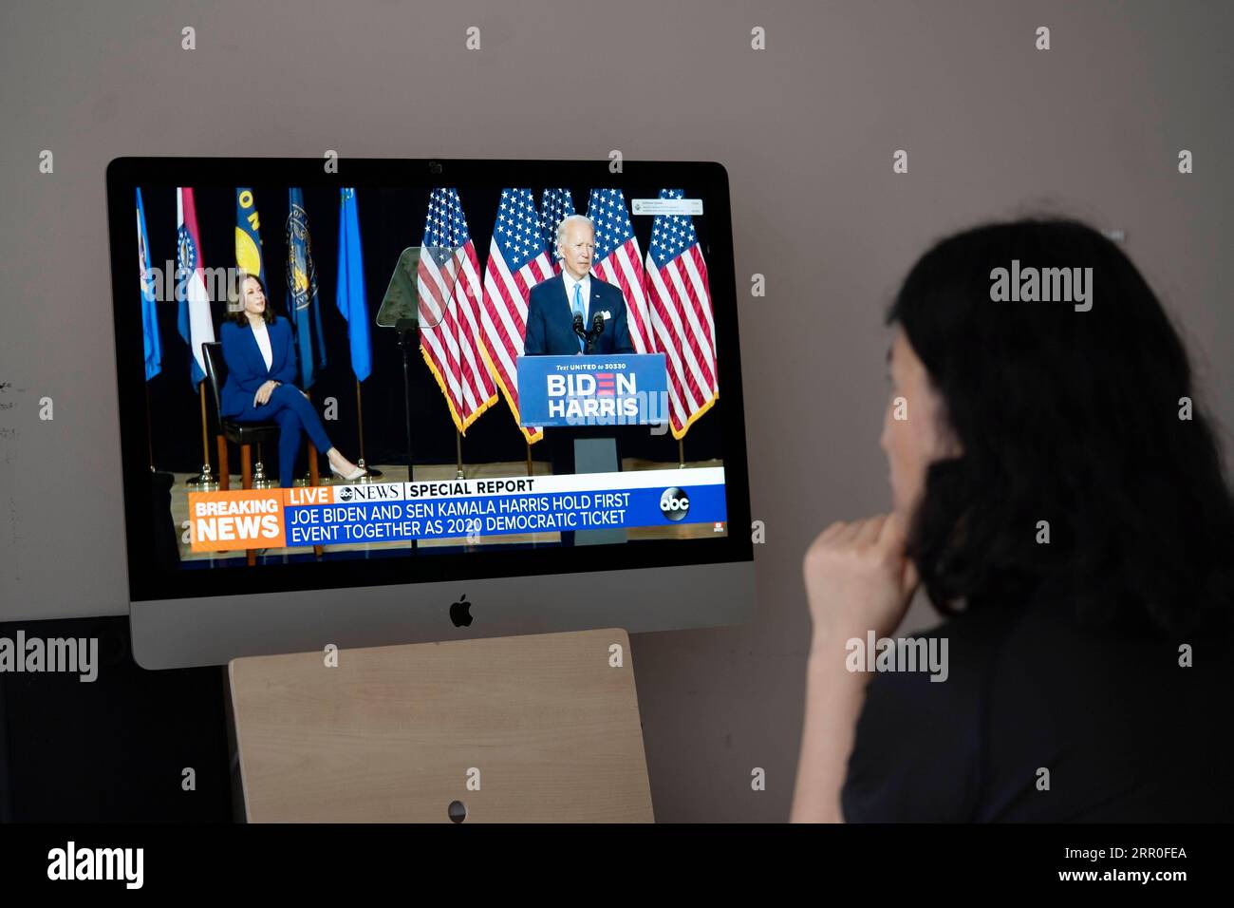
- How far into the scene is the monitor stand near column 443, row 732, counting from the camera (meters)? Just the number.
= 1.46
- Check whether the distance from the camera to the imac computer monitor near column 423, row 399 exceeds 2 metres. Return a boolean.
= False
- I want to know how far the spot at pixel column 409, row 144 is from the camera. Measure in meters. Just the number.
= 1.85
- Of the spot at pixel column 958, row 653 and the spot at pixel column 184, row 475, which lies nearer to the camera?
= spot at pixel column 958, row 653
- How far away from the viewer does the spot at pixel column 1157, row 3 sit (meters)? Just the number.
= 2.05
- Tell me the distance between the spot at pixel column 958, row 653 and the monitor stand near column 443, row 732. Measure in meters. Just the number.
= 0.70
